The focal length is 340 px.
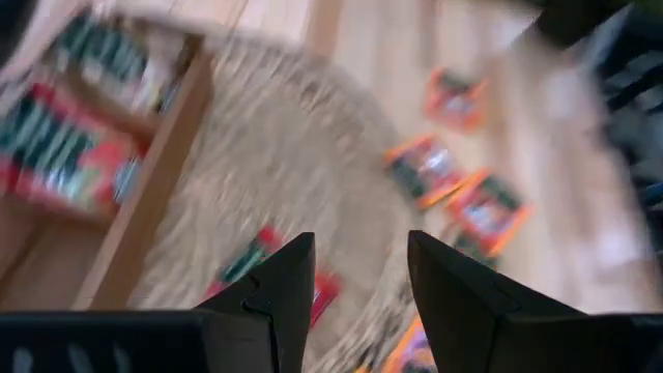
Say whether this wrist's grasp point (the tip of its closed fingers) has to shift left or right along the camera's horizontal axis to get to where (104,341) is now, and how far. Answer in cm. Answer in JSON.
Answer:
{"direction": "left", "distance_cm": 3.4}

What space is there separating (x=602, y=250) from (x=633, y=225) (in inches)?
2.63

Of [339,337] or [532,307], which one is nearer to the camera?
[532,307]

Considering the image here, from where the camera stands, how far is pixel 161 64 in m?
0.27

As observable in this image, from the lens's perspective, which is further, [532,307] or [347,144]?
[347,144]

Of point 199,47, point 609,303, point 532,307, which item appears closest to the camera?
point 532,307

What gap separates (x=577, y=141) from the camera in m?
0.42

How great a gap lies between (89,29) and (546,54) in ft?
1.83

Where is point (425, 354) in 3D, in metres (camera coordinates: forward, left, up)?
(0.252, -0.069, -0.125)

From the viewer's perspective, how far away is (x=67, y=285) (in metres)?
0.21

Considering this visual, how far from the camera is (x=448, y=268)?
0.252ft

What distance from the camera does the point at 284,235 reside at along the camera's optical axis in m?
0.27

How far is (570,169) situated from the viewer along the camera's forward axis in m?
0.39

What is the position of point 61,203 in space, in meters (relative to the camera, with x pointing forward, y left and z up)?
(0.204, 0.167, -0.009)

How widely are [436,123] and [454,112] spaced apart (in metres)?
0.03

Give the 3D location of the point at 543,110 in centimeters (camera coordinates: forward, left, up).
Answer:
(43.0, -27.1, 10.3)

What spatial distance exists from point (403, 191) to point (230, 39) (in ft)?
0.80

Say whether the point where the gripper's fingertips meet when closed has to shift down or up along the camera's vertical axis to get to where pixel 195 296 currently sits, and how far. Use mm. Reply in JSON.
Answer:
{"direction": "down", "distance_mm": 56}

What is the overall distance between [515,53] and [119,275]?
1.761ft

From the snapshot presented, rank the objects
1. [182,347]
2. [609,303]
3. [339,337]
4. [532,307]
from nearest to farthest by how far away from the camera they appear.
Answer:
[182,347], [532,307], [339,337], [609,303]

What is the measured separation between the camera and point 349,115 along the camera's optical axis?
34.3 cm

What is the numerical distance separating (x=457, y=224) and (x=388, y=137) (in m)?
0.11

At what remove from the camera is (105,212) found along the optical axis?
0.710ft

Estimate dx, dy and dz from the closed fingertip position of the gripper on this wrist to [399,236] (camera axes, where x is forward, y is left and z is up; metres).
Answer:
(0.184, -0.047, -0.022)

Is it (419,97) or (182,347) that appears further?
(419,97)

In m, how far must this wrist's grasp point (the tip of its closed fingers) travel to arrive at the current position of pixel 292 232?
0.17

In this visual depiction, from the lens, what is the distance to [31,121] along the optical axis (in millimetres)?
205
